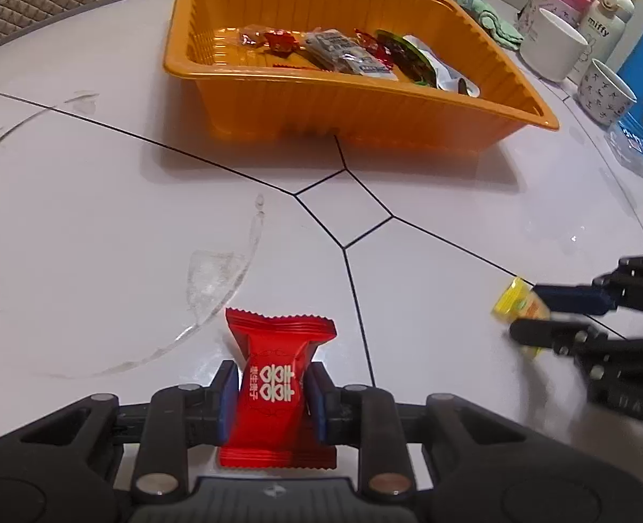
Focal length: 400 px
**From this vantage point, how far off is the surface at (106, 308)? (Unit: cm) Number only.**
17.6

**What's the spatial distance between the surface at (106, 308) and the yellow candy packet near (518, 304)? (Unit: cm) Number only.**
23.8

**How far is the pale tabletop near (81, 235) located from the red candy packet near (279, 389)? (Unit: cm) Number only.**
14.3

**Depth reading at the pale tabletop near (81, 235)? (Unit: cm) Number only.**
19.1

**Distance of the orange tray near (337, 112) from the lens? (Unit: cm) Number only.**
23.9

